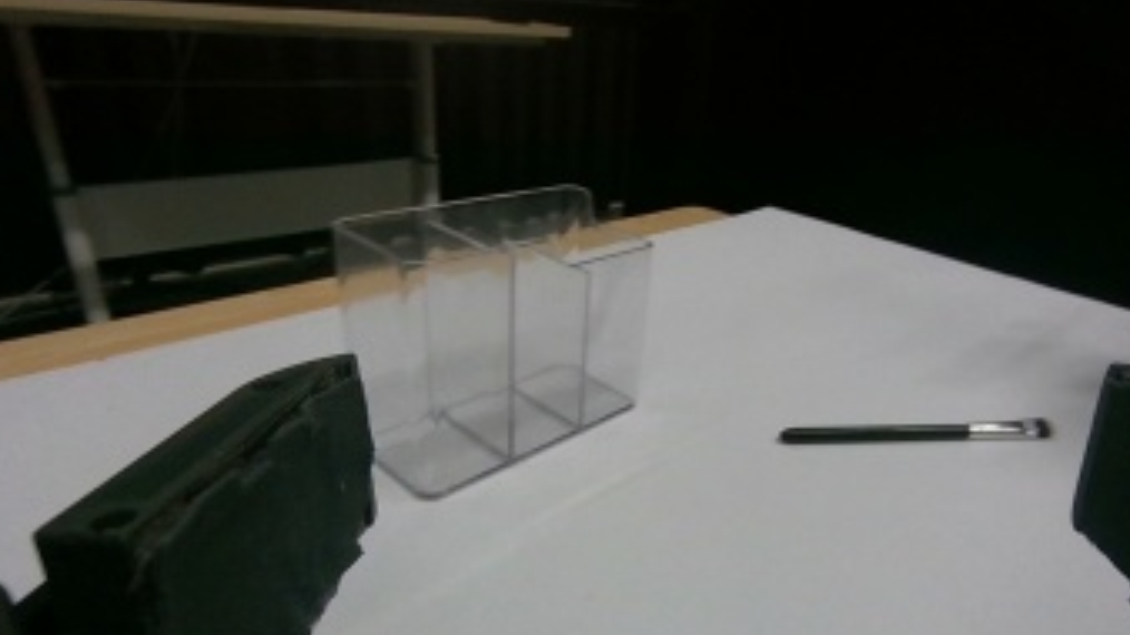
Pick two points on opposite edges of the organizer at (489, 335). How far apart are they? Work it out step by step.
Actual size ≈ 11.6 cm
Opposite edges: (484, 199), (523, 457)
Size in pixels = sqrt((523 - 484)^2 + (457 - 199)^2) = 261 px
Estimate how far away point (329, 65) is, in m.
2.196
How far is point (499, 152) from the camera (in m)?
2.869
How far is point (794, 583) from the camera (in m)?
0.267
